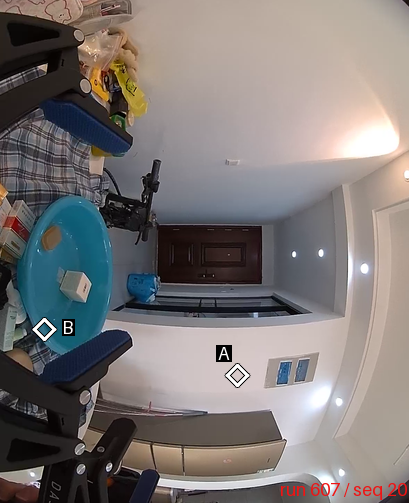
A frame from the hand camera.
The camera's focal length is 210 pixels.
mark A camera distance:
163.2 cm.
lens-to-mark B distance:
26.4 cm.
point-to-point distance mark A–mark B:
175.5 cm.
